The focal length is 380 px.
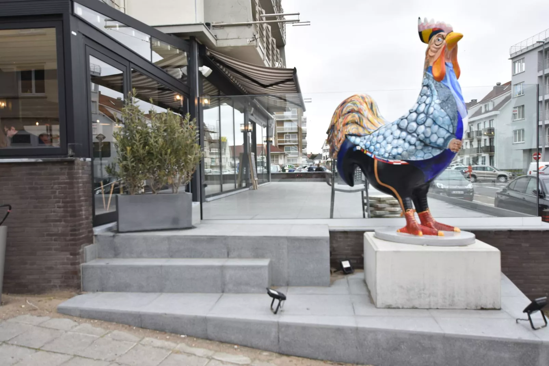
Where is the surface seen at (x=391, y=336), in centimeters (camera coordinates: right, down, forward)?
(109, 144, 357)

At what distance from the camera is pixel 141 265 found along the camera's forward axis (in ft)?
15.6

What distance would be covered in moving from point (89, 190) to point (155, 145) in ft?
3.39

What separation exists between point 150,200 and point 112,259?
3.05 ft

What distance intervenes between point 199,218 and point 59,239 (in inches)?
93.9

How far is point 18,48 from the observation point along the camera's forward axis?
529cm

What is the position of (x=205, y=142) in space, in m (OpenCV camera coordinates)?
(-1.51, -0.88, 8.31)

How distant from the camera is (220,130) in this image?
8.48 metres

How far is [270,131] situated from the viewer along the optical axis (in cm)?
912

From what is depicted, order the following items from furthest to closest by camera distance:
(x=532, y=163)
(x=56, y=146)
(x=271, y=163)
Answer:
(x=271, y=163) > (x=532, y=163) > (x=56, y=146)

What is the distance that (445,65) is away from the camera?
4363 millimetres

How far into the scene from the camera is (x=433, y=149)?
445 cm

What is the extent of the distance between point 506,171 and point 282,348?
15.6ft

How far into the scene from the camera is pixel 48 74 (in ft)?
17.0

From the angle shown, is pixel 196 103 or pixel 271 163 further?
pixel 271 163

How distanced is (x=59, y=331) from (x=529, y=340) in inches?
174

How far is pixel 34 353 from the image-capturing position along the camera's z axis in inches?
135

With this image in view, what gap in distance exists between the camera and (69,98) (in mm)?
4840

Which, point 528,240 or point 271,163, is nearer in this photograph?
point 528,240

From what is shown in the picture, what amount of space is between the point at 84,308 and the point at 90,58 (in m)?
3.39

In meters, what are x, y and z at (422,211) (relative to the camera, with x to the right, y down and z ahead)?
(1.84, 0.35, 4.76)

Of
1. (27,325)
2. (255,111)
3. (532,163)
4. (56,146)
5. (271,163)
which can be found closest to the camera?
(27,325)

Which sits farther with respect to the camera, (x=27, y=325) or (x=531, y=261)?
(x=531, y=261)
